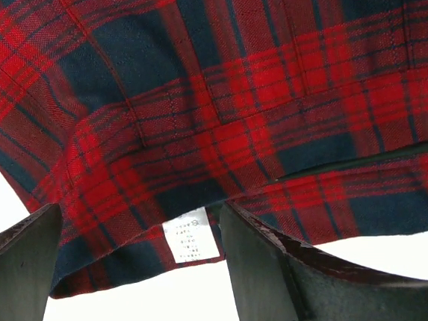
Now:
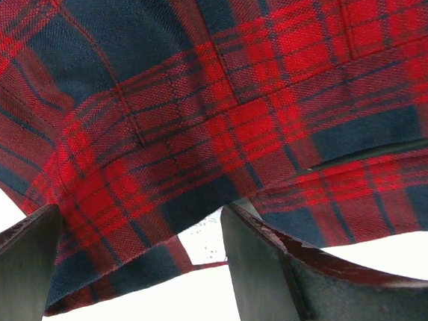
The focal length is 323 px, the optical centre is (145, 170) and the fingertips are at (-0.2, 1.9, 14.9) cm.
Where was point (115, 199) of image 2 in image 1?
[118, 188]
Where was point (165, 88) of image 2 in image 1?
[165, 103]
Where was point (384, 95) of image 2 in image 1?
[329, 123]
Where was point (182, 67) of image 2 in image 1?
[180, 89]
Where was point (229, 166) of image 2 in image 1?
[215, 172]
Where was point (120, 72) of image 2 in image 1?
[130, 90]
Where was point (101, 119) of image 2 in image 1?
[110, 125]
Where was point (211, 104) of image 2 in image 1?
[200, 123]
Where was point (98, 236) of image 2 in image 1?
[96, 222]
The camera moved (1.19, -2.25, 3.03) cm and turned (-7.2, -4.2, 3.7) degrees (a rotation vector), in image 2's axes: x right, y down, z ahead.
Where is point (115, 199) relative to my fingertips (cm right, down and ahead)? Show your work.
Match in image 1: (118, 188)
Lens distortion: small
With the camera's turn undone = (118, 188) rotated by (7.2, 4.2, -3.7) degrees = (142, 148)
Shift in y = 148 - 199 = -51 px
Pixels from centre = 148 - 170 = -22 px
Depth = (focal length * move down - pixels from centre * move ahead) / shift = (323 * (-2.25) - (-22) * 3.03) / (-51) = (-726.75 - (-66.66)) / (-51) = -660.09 / (-51) = 12.9 cm
Right of the camera = (x - centre x) * depth / focal length = (115 - 145) * 12.9 / 323 = -1.2 cm
Down from the camera = (y - centre y) * depth / focal length = (199 - 170) * 12.9 / 323 = 1.2 cm
Offset = (right, down, depth) - fingertips = (-1.2, 1.2, 12.9) - (-0.2, 1.9, 14.9) = (-1.0, -0.7, -2.0) cm
If I closed now, would that point be between the fingertips? no
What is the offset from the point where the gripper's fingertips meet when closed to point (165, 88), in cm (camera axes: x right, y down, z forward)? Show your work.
Match in image 1: (165, 103)
Lens distortion: small
With the camera's turn undone = (165, 103) rotated by (7.2, 4.2, -3.7) degrees = (184, 57)
Shift in y = 57 - 88 = -31 px
Pixels from centre = 57 - 170 = -113 px
Depth = (focal length * move down - pixels from centre * move ahead) / shift = (323 * (-2.25) - (-113) * 3.03) / (-31) = (-726.75 - (-342.39)) / (-31) = -384.36 / (-31) = 12.4 cm
Right of the camera = (x - centre x) * depth / focal length = (165 - 145) * 12.4 / 323 = 0.8 cm
Down from the camera = (y - centre y) * depth / focal length = (88 - 170) * 12.4 / 323 = -3.1 cm
Offset = (right, down, depth) - fingertips = (0.8, -3.1, 12.4) - (-0.2, 1.9, 14.9) = (1.0, -5.0, -2.5) cm
If I closed now, would that point be between the fingertips? no
